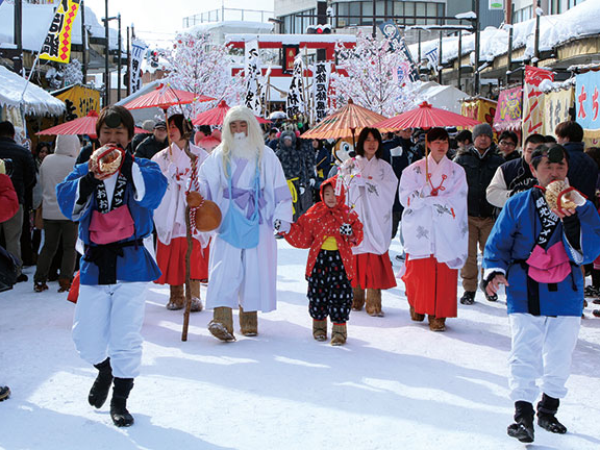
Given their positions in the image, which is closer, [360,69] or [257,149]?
[257,149]

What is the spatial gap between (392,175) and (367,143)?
0.42 metres

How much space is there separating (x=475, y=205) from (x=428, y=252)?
1517mm

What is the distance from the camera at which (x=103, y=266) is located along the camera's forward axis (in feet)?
12.4

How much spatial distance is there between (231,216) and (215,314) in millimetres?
809

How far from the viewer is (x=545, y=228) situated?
3708 millimetres

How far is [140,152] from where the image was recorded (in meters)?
7.57

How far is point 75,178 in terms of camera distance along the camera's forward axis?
12.7 feet

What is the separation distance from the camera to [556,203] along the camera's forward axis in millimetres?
3581

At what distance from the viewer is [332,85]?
114 feet

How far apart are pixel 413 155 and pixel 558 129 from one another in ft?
12.2

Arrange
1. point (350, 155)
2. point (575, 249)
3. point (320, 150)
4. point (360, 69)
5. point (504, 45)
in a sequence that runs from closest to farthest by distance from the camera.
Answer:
point (575, 249)
point (350, 155)
point (320, 150)
point (504, 45)
point (360, 69)

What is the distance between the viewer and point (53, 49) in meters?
13.1

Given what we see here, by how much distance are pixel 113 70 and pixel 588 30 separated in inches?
1362

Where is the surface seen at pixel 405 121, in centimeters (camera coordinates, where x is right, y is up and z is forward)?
(98, 96, 665)

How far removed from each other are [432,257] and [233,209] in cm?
183

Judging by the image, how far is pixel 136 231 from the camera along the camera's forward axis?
12.8 ft

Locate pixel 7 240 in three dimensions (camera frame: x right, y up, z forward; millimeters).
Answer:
(-3109, -161, 7637)

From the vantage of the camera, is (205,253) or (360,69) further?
(360,69)

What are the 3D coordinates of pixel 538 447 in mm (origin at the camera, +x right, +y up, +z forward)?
(1201, -1123, 3599)

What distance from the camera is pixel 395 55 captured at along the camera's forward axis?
27235 mm

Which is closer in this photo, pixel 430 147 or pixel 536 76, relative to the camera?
pixel 430 147

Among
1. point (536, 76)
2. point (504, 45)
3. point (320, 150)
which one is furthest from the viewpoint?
point (504, 45)
